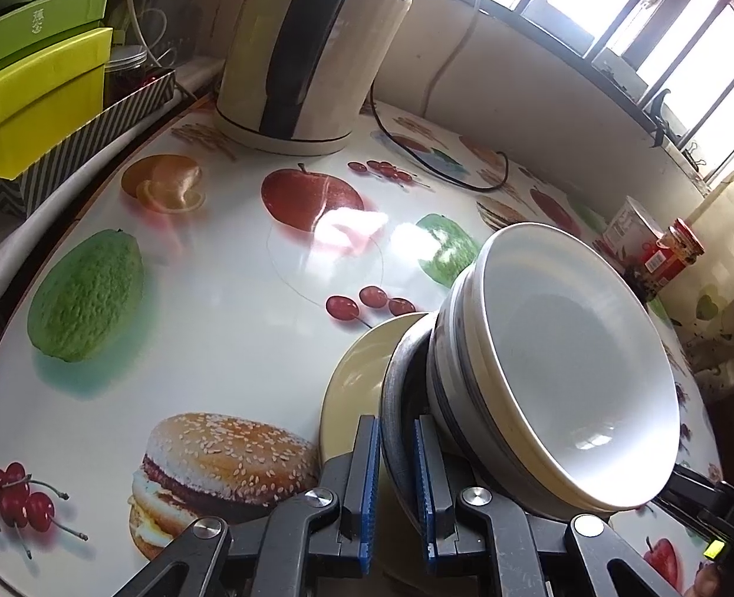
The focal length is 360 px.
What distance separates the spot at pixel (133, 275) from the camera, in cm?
17.7 cm

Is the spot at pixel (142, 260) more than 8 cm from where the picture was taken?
yep

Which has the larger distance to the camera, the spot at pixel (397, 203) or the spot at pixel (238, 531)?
the spot at pixel (397, 203)

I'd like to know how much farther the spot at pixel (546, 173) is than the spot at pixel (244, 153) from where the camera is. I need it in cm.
27.9 cm

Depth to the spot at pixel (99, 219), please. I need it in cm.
19.0 cm

